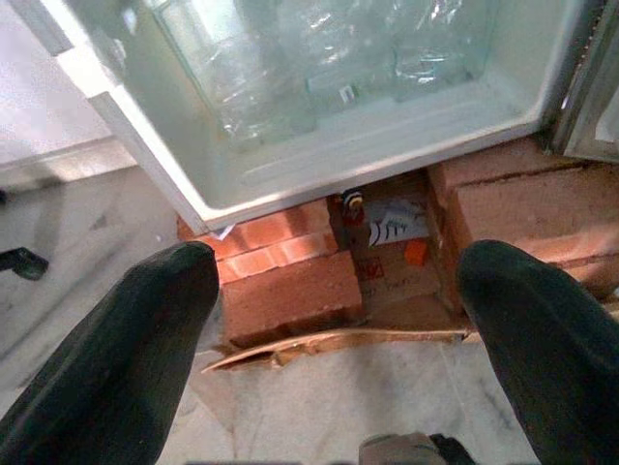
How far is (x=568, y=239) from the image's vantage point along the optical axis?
40.3 cm

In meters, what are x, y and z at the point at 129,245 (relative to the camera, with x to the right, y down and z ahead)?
(-0.365, 0.026, 0.782)

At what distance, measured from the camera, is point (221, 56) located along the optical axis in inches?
16.38

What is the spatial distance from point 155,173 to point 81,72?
11.5 centimetres

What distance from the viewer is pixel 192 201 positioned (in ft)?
1.397

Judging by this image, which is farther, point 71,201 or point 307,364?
point 71,201

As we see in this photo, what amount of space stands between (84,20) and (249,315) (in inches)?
15.58

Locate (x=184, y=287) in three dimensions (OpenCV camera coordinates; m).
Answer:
(-0.026, 0.011, 0.081)

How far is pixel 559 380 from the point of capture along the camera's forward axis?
64 mm

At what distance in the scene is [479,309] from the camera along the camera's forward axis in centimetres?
9.1

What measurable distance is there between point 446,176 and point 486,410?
0.971ft

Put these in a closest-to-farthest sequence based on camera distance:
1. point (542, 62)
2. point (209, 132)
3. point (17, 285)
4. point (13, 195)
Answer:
point (542, 62) → point (209, 132) → point (17, 285) → point (13, 195)

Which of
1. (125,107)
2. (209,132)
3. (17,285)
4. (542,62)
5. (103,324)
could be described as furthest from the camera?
(17,285)

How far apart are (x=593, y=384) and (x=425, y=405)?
0.507m

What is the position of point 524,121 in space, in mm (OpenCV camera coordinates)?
(235, -123, 432)

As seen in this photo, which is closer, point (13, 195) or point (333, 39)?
point (333, 39)

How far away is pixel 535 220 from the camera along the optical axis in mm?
411

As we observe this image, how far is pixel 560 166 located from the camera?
0.438 metres

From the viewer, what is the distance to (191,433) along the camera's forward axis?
552 millimetres

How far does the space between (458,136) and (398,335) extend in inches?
10.83

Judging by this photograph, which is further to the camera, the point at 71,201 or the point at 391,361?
the point at 71,201

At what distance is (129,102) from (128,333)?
1.016ft

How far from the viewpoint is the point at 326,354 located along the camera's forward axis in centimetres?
57.3
